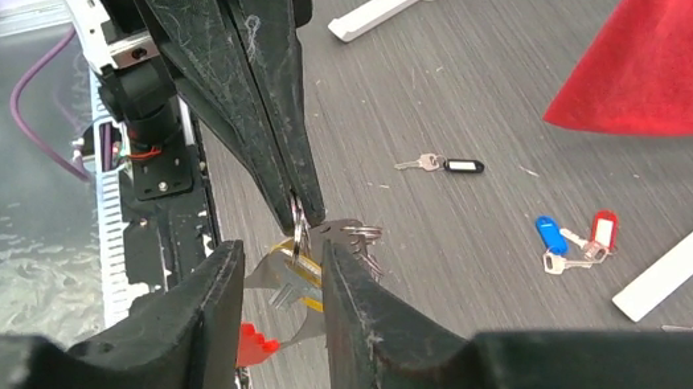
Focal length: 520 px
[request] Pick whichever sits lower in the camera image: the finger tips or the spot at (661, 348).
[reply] the spot at (661, 348)
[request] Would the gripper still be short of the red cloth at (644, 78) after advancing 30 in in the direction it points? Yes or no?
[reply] no
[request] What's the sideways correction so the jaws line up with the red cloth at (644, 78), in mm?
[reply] right: 299 mm
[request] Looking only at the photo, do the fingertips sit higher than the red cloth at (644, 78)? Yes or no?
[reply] no
